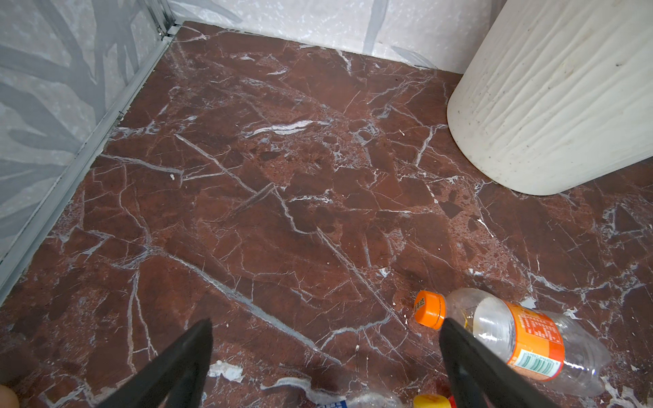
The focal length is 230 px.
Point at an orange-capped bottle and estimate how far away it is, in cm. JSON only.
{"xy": [540, 342], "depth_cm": 19.5}
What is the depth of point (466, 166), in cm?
33.9
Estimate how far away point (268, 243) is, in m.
0.27
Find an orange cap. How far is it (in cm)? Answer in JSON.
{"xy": [429, 302], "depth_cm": 21.6}
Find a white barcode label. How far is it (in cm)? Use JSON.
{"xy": [531, 361], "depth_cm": 19.4}
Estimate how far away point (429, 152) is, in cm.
34.2
